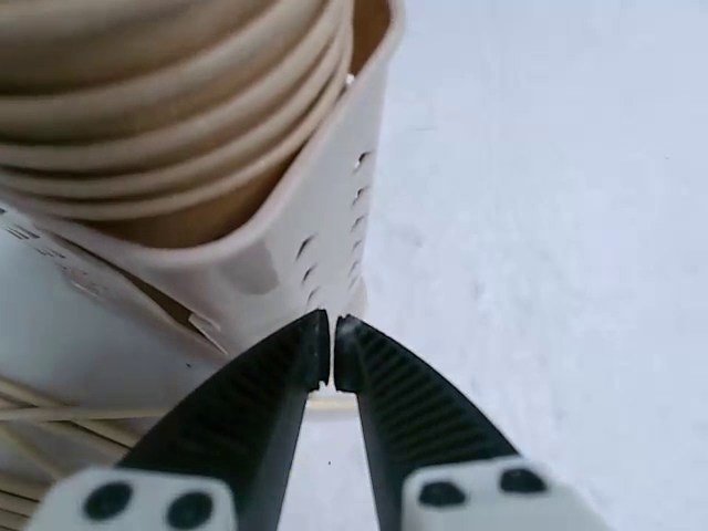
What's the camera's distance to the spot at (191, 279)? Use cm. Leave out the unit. 8.7
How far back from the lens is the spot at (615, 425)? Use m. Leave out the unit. 0.218
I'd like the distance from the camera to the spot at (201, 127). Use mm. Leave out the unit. 67
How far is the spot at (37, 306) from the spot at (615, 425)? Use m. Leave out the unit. 0.269
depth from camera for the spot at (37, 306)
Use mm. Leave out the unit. 236
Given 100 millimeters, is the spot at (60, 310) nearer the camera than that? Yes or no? No.
